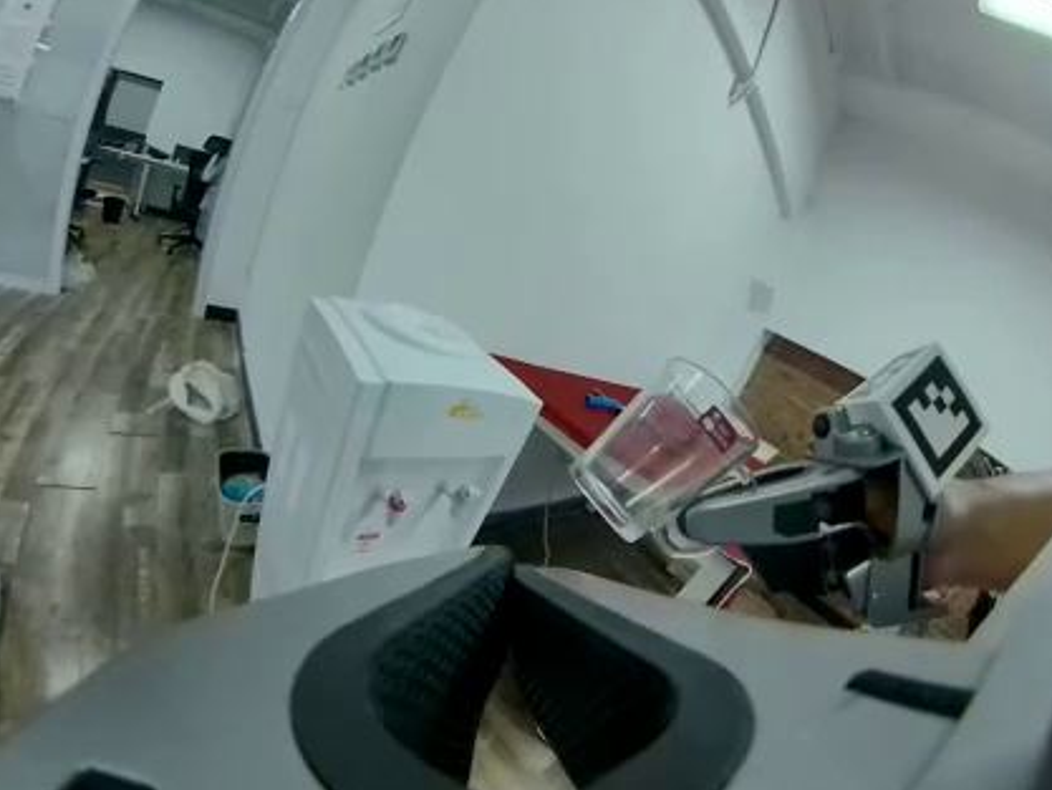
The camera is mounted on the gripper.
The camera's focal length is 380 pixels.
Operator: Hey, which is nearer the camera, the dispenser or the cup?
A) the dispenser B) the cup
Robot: B
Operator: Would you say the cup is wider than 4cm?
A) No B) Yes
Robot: B
